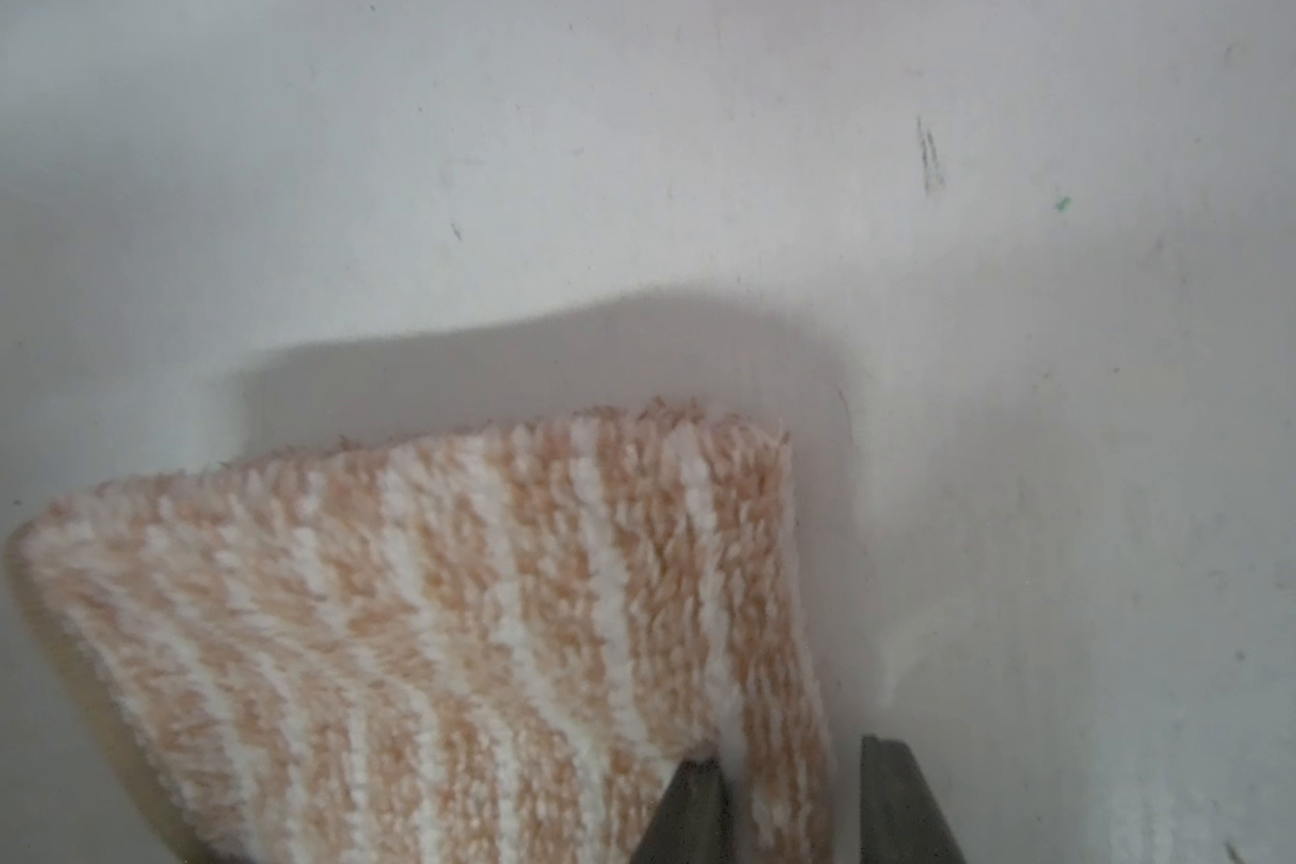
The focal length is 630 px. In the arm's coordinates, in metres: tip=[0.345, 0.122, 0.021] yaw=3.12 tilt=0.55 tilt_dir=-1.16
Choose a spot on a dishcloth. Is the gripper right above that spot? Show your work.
Dishcloth: at (421, 650)
Where the gripper would land: (767, 769)
Error right in the image ≈ -0.052 m
Error up in the image ≈ 0.014 m
Image right, in the arm's axes = (cos(yaw), sin(yaw)) = (cos(3.12), sin(3.12)) = (-1.000, 0.022)
Image up, in the arm's axes = (-sin(yaw), cos(yaw)) = (-0.022, -1.000)
Move = error right * image right + error up * image up = -0.052 * (-1.000, 0.022) + 0.014 * (-0.022, -1.000) = (0.052, -0.015) m
New position = tip + move = (0.345, 0.122) + (0.052, -0.015) = (0.397, 0.107) m
Length of the move = sqrt(0.052^2 + (-0.015)^2) = 0.054 m
Lined up (within 0.02 m)? 0.054 >= 0.02, so no
